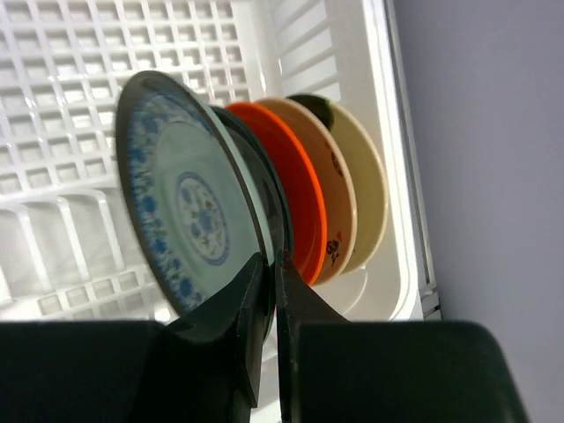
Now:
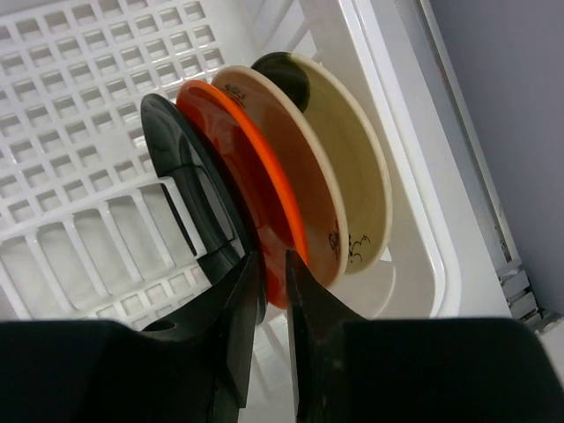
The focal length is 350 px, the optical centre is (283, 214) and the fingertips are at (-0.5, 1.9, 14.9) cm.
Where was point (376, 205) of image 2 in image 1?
[372, 226]
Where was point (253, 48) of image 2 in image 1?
[273, 76]
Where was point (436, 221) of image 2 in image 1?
[408, 242]
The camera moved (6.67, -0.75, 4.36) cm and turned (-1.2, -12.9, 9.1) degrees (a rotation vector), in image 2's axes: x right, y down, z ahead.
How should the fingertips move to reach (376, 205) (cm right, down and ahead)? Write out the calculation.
In image 1: (372, 226)
Lens distortion: small
Without the rotation = (372, 226) rotated by (1.2, 12.9, -9.1) degrees = (463, 197)
Parallax in x = 463 - 376 = 87 px
Pixels from centre = 463 - 283 = 180 px
Depth = (focal length * move right - pixels from centre * move ahead) / parallax = (350 * 6.67 - 180 * 4.36) / 87 = (2334.5 - 784.8) / 87 = 1549.7 / 87 = 17.8 cm
Right of the camera = (x - centre x) * depth / focal length = (376 - 283) * 17.8 / 350 = 4.7 cm
Down from the camera = (y - centre y) * depth / focal length = (205 - 214) * 17.8 / 350 = -0.5 cm
From the fingertips = (right, down, depth) - fingertips = (4.7, -0.5, 17.8) - (-0.5, 1.9, 14.9) = (5.2, -2.4, 2.9) cm
Would closing now pinch that exact spot? no
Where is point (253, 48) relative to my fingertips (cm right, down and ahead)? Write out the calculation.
In image 1: (273, 76)
Lens distortion: small
Without the rotation = (273, 76) rotated by (1.2, 12.9, -9.1) degrees = (330, 63)
Parallax in x = 330 - 253 = 77 px
Pixels from centre = 330 - 283 = 47 px
Depth = (focal length * move right - pixels from centre * move ahead) / parallax = (350 * 6.67 - 47 * 4.36) / 77 = (2334.5 - 204.92) / 77 = 2129.58 / 77 = 27.7 cm
Right of the camera = (x - centre x) * depth / focal length = (253 - 283) * 27.7 / 350 = -2.4 cm
Down from the camera = (y - centre y) * depth / focal length = (48 - 214) * 27.7 / 350 = -13.1 cm
From the fingertips = (right, down, depth) - fingertips = (-2.4, -13.1, 27.7) - (-0.5, 1.9, 14.9) = (-1.9, -15.0, 12.8) cm
Would closing now pinch that exact spot? no
